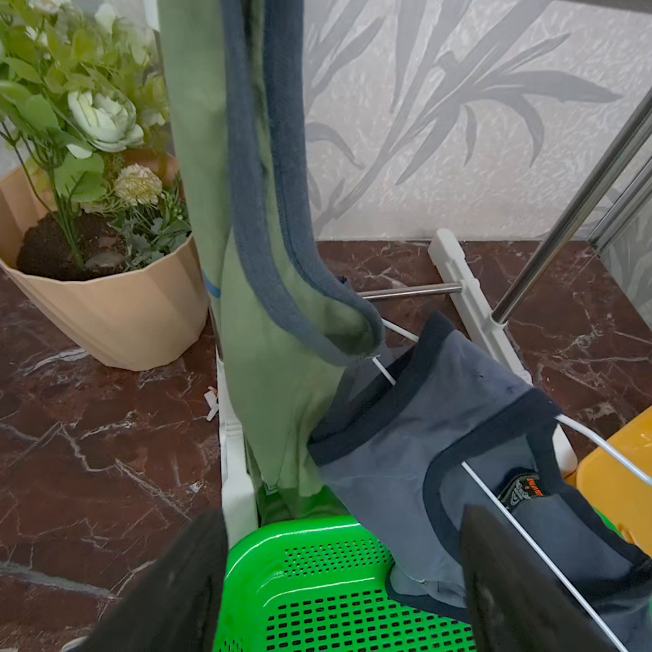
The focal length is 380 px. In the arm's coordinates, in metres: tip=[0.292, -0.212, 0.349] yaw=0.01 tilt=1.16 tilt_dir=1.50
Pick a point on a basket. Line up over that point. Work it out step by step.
Basket: pixel (306, 599)
Spot straight below the gripper: (279, 610)
Error right in the picture: about 0.025 m
Error up in the picture: about 0.009 m
Picture right, in the arm's axes = (cos(yaw), sin(yaw)) = (cos(0.01), sin(0.01)) = (1.000, 0.010)
Picture up, in the arm's axes = (-sin(yaw), cos(yaw)) = (-0.010, 1.000)
Move = error right * picture right + error up * picture up = 0.025 * (1.000, 0.010) + 0.009 * (-0.010, 1.000) = (0.025, 0.009) m
New position = tip + move = (0.292, -0.212) + (0.025, 0.009) = (0.317, -0.203) m
Distance to move = sqrt(0.025^2 + 0.009^2) = 0.027 m
Lined up to begin with (within 0.02 m)? 0.027 >= 0.02, so no
